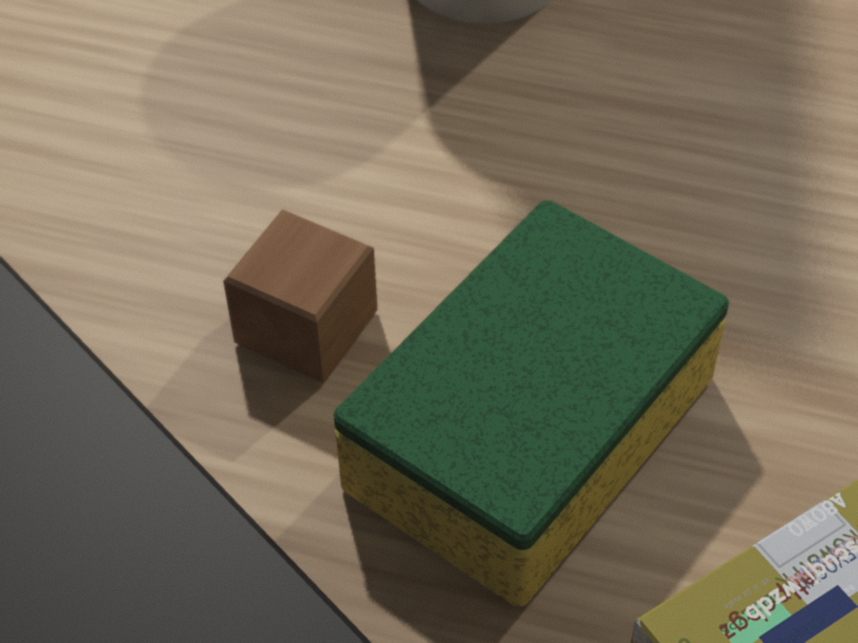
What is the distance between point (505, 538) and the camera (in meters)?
0.350

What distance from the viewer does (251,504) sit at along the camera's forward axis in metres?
0.391

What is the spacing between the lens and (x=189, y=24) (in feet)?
1.641

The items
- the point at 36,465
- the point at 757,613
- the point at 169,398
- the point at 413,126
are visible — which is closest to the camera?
the point at 757,613

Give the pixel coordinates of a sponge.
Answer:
(529, 398)

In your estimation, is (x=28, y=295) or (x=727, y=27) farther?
(x=727, y=27)

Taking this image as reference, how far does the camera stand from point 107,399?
1.299ft

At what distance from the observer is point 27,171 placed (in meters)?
0.462

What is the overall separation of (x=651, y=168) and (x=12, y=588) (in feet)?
0.703

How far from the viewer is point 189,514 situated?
37.5 cm

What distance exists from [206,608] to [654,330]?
0.406 ft

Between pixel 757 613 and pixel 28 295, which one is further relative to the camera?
pixel 28 295

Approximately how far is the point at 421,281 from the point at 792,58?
0.143 metres

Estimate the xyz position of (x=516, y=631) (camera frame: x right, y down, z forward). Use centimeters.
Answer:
(2.0, 7.2, 36.8)

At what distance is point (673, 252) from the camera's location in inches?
17.30

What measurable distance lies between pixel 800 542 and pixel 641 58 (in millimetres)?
194

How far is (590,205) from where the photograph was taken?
45.0 cm

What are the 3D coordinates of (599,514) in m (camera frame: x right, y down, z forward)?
(0.041, 0.047, 0.384)
